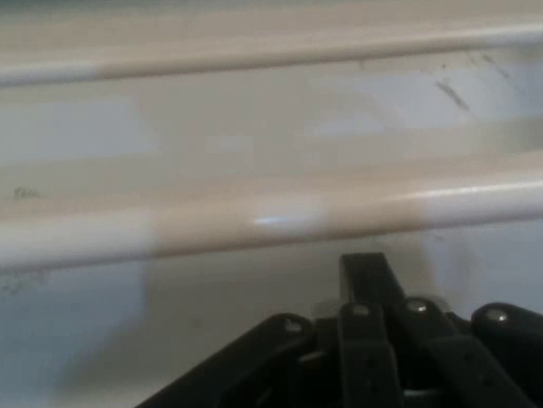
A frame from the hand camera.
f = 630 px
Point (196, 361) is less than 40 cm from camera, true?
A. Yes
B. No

A

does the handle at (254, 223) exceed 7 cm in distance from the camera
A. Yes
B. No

A

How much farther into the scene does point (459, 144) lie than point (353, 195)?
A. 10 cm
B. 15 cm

B

